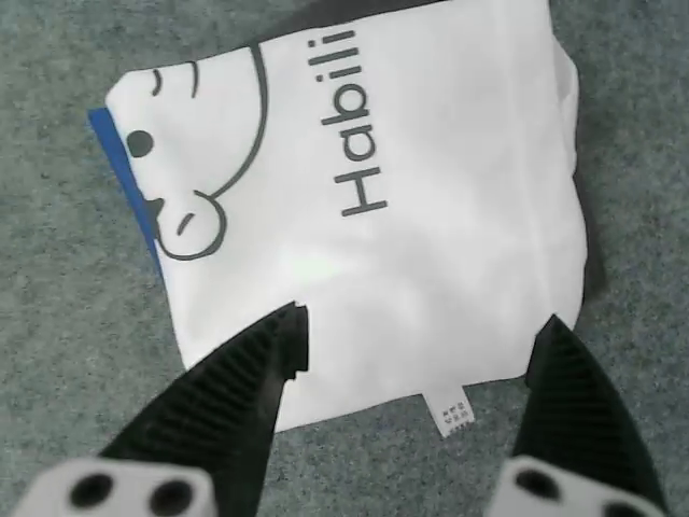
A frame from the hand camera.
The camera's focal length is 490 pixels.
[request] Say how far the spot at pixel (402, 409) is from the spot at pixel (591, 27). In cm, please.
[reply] about 20.3 cm
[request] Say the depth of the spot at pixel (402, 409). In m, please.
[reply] about 0.250 m
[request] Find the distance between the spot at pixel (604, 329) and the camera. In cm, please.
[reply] about 24.4 cm
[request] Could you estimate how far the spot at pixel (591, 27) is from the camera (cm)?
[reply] about 22.4 cm
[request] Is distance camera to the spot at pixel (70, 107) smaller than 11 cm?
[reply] no
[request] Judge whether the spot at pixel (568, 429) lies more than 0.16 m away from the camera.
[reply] no
